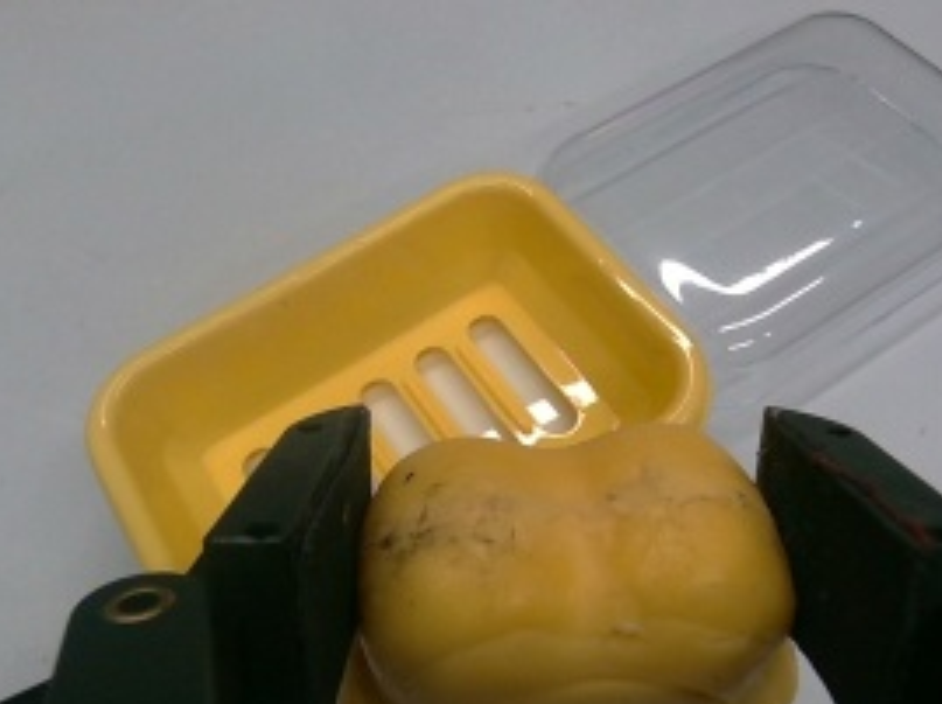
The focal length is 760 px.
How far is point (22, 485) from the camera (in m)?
0.206
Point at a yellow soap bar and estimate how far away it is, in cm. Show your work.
Location: (572, 597)
Edge pixels: (363, 624), (794, 603)
Apparent size = √((794 − 363)² + (624 − 603)²) = 432 px
Physical size ≈ 4.8 cm
Depth = focal length × physical size / apparent size = 760 × 4.8 / 432 = 8.4 cm
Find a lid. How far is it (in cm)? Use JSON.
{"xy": [800, 176], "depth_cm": 24.2}
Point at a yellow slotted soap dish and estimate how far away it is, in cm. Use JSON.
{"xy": [159, 429], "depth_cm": 18.5}
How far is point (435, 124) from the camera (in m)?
0.259
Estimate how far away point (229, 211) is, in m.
0.246
